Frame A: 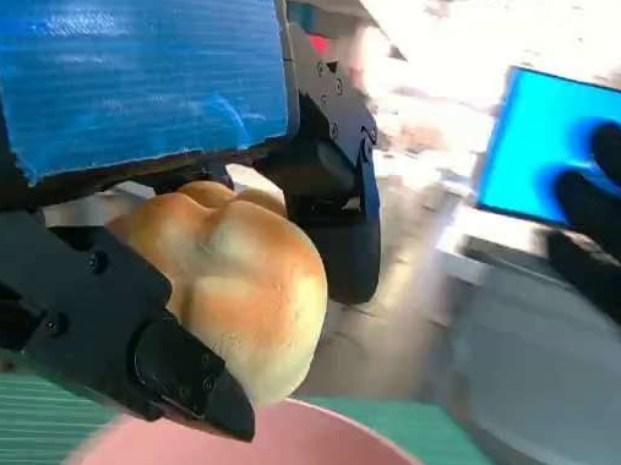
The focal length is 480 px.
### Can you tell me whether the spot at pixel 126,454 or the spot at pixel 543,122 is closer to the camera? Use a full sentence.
Between the spot at pixel 126,454 and the spot at pixel 543,122, the one that comes first in depth is the spot at pixel 126,454.

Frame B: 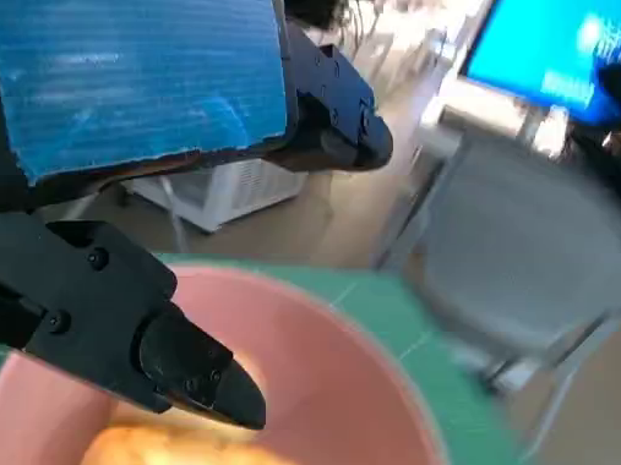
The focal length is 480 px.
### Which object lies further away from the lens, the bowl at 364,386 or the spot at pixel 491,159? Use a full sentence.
For the bowl at 364,386 versus the spot at pixel 491,159, the deeper object is the spot at pixel 491,159.

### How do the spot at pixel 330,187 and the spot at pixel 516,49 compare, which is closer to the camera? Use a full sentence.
Comparing the spot at pixel 330,187 with the spot at pixel 516,49, the nearer to the camera is the spot at pixel 516,49.

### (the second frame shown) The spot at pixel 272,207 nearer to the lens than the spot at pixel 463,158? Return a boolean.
False

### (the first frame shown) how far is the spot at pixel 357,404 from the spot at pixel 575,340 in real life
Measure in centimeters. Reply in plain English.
Straight-line distance, the spot at pixel 575,340 to the spot at pixel 357,404: 69.2 cm.

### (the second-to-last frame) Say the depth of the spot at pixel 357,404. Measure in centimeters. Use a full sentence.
The distance from the camera to the spot at pixel 357,404 is 49.9 cm.

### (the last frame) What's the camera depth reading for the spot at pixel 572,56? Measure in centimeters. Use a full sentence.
Looking through the camera, the spot at pixel 572,56 is about 115.4 cm away.

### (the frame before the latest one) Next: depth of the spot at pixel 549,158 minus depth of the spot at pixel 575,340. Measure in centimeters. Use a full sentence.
The depth of the spot at pixel 549,158 exceeds that of the spot at pixel 575,340 by 23.7 cm.

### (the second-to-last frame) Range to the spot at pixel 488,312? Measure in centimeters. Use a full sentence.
The estimated depth of the spot at pixel 488,312 from the camera is 102.4 cm.

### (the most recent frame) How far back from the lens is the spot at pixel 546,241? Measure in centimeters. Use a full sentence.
From where the picture was taken, the spot at pixel 546,241 is about 103.3 cm away.

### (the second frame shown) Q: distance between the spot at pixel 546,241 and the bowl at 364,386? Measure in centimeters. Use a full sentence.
The distance from the spot at pixel 546,241 to the bowl at 364,386 is 88.7 cm.

